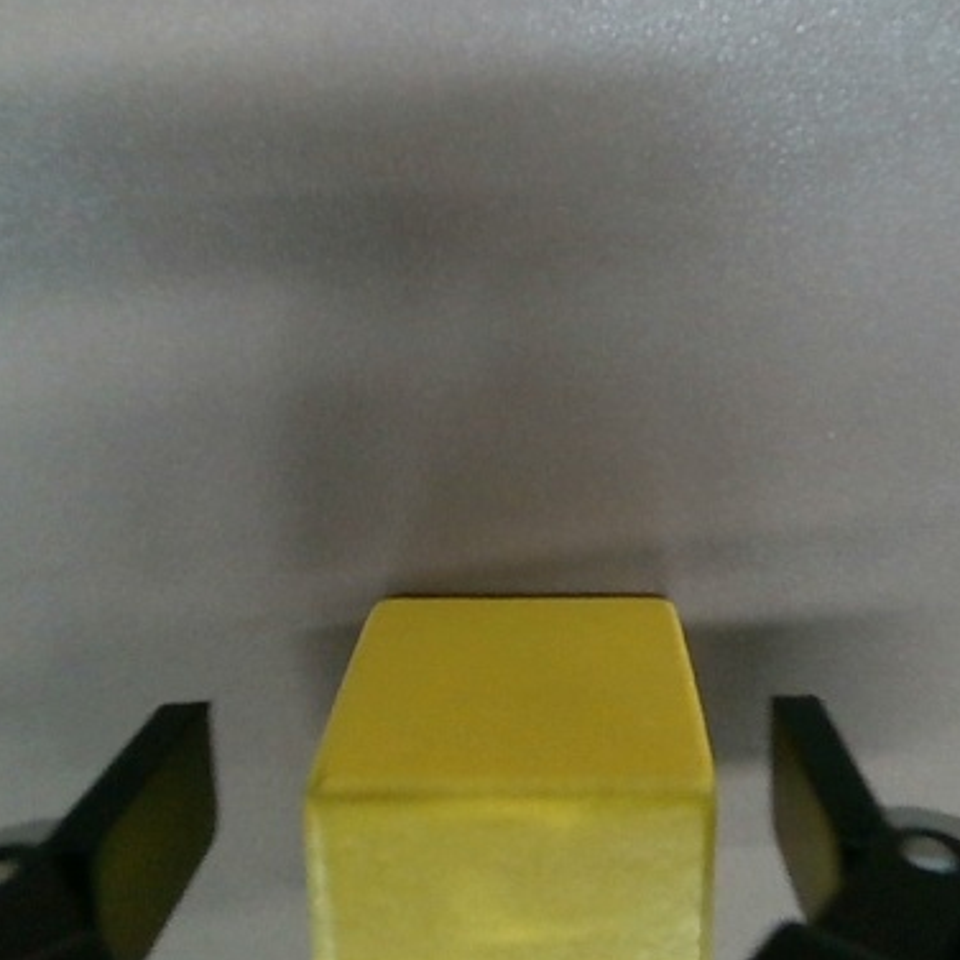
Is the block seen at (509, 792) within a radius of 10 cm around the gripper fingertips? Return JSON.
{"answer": true}
